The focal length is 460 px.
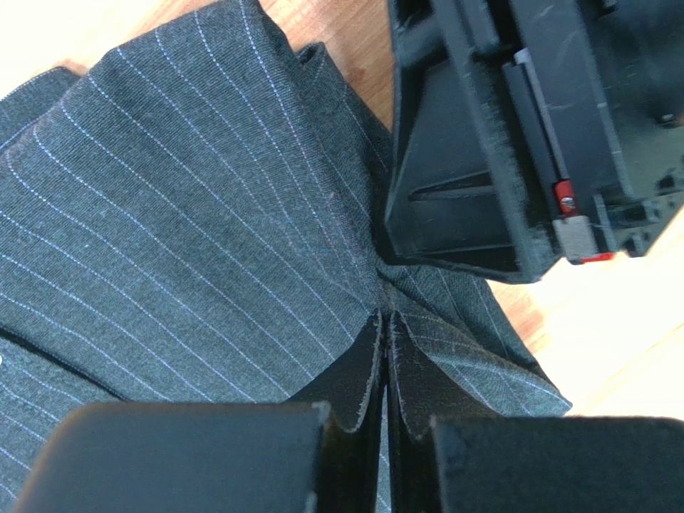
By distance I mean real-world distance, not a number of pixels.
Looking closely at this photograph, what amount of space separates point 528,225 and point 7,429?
0.729ft

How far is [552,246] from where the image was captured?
0.344ft

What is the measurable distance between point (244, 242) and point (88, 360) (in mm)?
79

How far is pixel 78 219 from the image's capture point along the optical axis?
0.567ft

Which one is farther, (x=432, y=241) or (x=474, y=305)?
(x=474, y=305)

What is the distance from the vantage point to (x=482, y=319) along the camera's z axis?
0.202m

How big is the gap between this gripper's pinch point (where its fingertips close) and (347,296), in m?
0.042

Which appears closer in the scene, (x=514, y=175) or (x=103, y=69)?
(x=514, y=175)

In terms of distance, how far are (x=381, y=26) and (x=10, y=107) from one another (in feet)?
0.442

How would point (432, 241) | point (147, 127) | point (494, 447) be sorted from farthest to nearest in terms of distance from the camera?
1. point (147, 127)
2. point (432, 241)
3. point (494, 447)

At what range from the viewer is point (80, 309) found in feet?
0.603

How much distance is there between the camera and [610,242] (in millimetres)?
91

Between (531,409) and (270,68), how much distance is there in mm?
182

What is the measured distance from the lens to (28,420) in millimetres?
204

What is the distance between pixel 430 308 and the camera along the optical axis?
0.195 meters

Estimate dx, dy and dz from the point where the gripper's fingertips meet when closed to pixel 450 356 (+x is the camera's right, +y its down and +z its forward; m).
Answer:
(0.031, 0.021, 0.040)

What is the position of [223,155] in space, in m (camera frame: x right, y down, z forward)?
(-0.042, -0.036, 0.171)

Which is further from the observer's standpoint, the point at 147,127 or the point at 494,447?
the point at 147,127

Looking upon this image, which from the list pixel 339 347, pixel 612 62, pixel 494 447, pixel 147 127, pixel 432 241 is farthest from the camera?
pixel 339 347

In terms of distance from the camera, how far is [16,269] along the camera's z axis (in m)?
0.177

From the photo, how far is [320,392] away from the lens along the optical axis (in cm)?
8.1

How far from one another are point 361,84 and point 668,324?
18.6 centimetres

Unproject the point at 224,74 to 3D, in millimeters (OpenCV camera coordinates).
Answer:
(-38, -60, 158)

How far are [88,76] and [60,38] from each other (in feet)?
0.082

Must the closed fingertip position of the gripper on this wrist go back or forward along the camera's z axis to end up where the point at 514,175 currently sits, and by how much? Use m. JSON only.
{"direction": "back", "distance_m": 0.051}

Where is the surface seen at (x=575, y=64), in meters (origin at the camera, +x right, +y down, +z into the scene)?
(0.042, -0.035, 0.079)

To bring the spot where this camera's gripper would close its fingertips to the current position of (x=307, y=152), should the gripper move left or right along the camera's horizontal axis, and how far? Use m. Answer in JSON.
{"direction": "left", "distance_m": 0.026}
